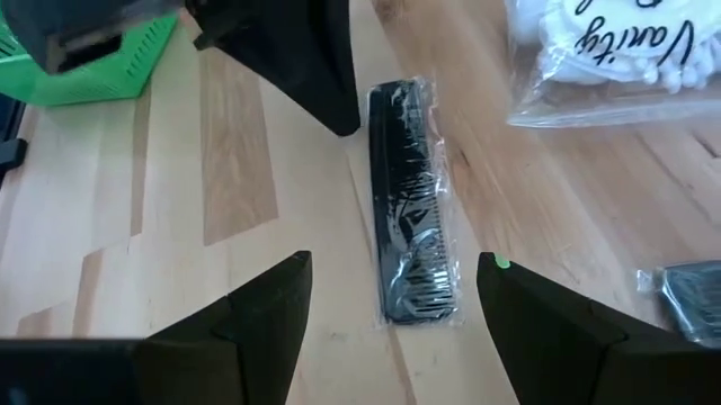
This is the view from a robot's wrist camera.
the comb at <411, 248> width, estimated:
3 cm
